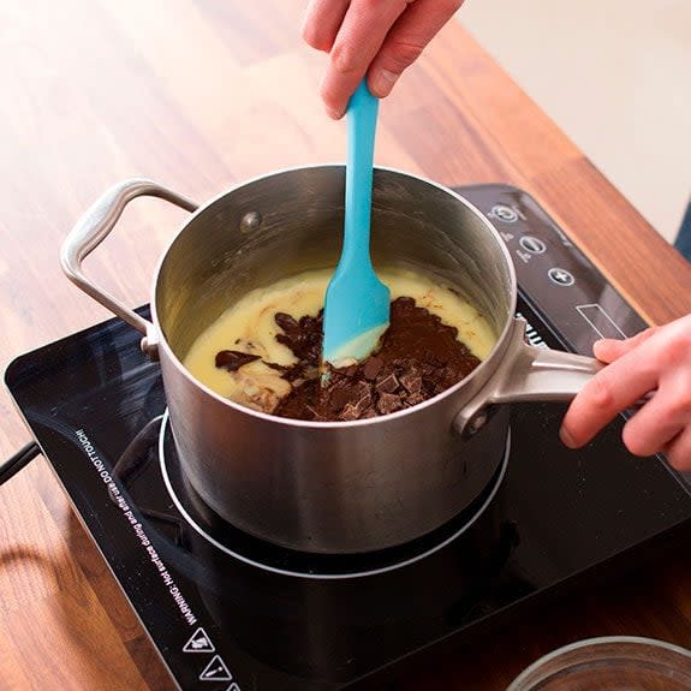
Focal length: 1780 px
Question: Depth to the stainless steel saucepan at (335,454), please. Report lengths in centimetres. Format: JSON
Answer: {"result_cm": 80.2}

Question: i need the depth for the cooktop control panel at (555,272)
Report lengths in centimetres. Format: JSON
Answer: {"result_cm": 100.9}

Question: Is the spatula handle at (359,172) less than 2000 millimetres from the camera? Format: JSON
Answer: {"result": true}

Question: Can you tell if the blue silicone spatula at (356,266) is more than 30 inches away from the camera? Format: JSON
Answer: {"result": true}

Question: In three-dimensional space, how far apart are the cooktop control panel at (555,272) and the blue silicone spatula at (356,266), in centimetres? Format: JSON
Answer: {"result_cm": 13.9}

